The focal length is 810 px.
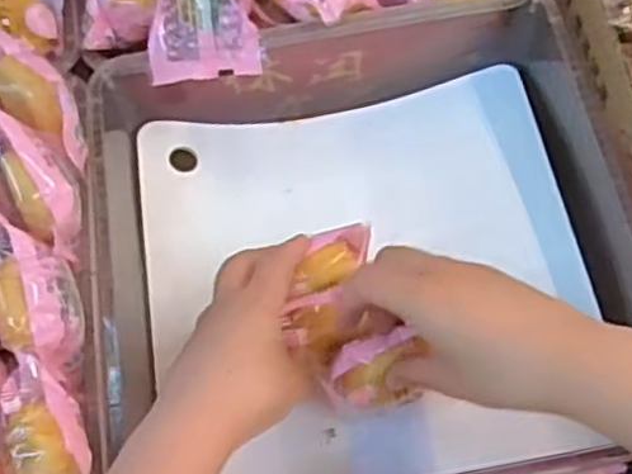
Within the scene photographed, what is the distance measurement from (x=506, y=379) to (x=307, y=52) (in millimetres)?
282

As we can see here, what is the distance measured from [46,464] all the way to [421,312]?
183 millimetres

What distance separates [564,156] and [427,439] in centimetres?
19.6

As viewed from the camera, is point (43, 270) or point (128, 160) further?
point (128, 160)

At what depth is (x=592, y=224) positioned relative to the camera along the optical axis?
484 millimetres

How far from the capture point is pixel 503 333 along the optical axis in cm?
35.2

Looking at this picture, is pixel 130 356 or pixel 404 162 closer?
pixel 130 356

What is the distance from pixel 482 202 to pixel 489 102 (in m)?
0.073

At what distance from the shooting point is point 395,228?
53.7 cm

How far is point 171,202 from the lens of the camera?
53.9 centimetres

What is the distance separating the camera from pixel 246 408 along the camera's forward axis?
1.192ft

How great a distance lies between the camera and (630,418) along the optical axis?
0.328 m

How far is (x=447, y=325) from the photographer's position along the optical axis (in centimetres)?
36.5

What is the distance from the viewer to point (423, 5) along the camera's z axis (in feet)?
1.711

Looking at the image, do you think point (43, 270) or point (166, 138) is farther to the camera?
point (166, 138)

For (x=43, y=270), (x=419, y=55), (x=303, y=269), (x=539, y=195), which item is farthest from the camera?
(x=419, y=55)

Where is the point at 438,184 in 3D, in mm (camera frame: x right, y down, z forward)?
(82, -35, 538)

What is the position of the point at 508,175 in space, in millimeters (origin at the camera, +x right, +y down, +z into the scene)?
(124, -40, 522)

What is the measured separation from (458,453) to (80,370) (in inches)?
8.70

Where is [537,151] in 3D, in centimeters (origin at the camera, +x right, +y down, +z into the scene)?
(14.2, -5.5, 51.9)

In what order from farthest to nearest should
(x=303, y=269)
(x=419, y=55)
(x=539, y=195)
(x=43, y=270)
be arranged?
(x=419, y=55)
(x=539, y=195)
(x=303, y=269)
(x=43, y=270)

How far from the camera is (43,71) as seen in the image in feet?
1.443

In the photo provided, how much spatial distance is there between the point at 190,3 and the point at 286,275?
0.192m
